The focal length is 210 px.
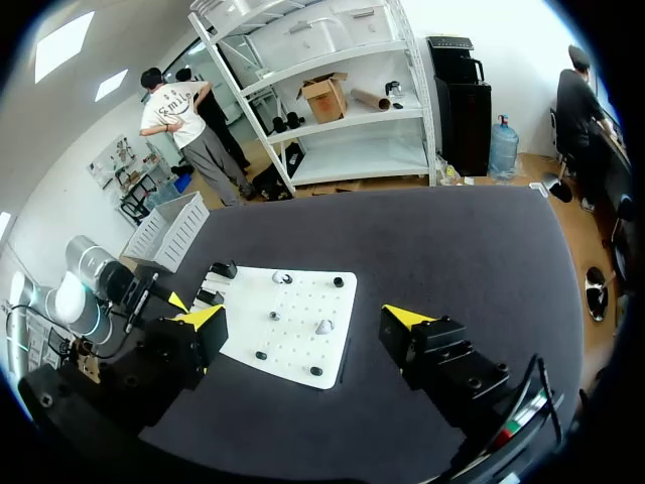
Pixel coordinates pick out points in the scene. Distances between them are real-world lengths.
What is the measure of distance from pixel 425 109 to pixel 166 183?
2896 millimetres

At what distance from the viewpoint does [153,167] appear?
128.56 inches

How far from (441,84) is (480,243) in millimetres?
1332

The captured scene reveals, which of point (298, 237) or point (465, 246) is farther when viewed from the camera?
point (298, 237)

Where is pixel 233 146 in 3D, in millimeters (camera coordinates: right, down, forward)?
(-976, -1131, 2429)

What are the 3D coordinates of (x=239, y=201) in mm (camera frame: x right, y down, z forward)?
(-688, -335, 1985)

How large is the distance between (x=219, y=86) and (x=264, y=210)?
418.5 centimetres

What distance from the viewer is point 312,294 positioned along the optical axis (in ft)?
0.952

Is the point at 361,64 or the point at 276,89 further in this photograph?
the point at 276,89

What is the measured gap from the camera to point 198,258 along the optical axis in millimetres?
465

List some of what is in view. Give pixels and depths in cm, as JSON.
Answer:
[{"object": "board", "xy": [291, 327], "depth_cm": 26.8}]

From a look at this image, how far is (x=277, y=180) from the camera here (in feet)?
5.852

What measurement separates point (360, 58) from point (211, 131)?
1.318 metres

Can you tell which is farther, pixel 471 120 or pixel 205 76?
pixel 205 76

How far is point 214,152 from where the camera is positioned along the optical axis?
1575mm

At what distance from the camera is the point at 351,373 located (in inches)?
8.13

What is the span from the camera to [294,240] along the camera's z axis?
0.384 meters

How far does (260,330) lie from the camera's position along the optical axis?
0.281 m
